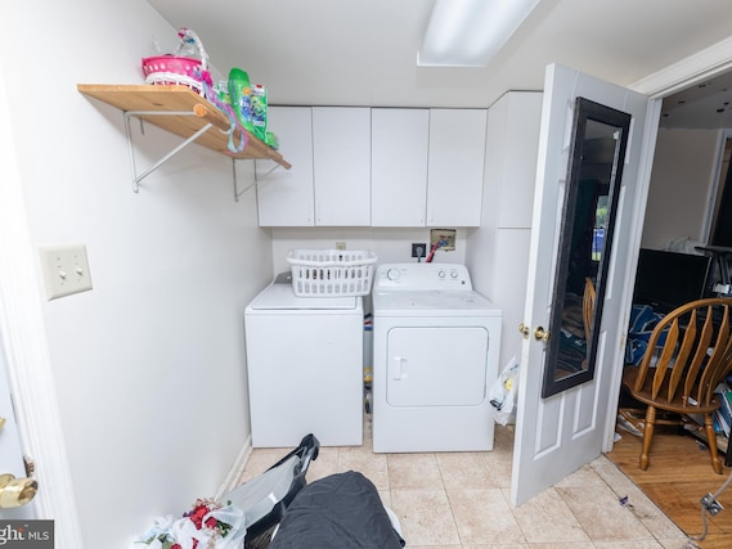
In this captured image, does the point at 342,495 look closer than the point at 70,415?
No

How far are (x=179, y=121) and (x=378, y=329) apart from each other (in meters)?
1.28

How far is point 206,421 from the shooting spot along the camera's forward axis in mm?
1477

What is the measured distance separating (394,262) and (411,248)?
0.18 m

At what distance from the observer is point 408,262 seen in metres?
2.47

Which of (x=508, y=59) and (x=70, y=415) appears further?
(x=508, y=59)

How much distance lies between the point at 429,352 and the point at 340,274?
0.69 meters

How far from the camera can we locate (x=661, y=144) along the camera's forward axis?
256cm

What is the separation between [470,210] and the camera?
7.18 feet

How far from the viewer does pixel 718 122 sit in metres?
2.33

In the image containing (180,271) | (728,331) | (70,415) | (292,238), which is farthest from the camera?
(292,238)

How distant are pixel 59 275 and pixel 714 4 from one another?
2087 mm

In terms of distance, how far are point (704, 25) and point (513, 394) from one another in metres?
1.71

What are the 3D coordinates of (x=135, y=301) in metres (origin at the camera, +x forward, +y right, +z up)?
(1.03, -0.71, -0.08)

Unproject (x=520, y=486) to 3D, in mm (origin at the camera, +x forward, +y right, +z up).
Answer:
(1526, 745, -1021)

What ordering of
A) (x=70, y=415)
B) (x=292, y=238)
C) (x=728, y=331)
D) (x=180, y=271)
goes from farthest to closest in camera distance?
(x=292, y=238), (x=728, y=331), (x=180, y=271), (x=70, y=415)

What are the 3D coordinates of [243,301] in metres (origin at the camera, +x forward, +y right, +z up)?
(1.95, -0.72, -0.16)

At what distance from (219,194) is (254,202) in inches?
20.9

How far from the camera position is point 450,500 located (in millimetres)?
1595

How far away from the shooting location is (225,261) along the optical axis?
1.69m

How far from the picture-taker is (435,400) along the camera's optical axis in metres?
1.86

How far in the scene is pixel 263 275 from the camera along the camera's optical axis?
233cm

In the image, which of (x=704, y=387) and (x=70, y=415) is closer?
(x=70, y=415)
